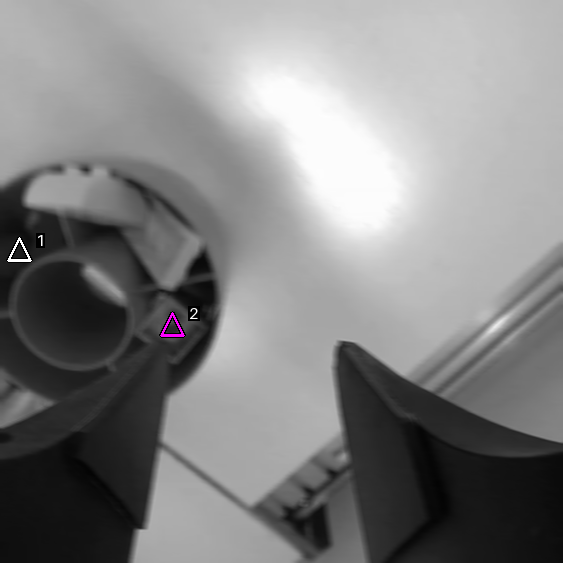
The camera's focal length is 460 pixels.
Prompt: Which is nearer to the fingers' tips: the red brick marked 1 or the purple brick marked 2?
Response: The purple brick.

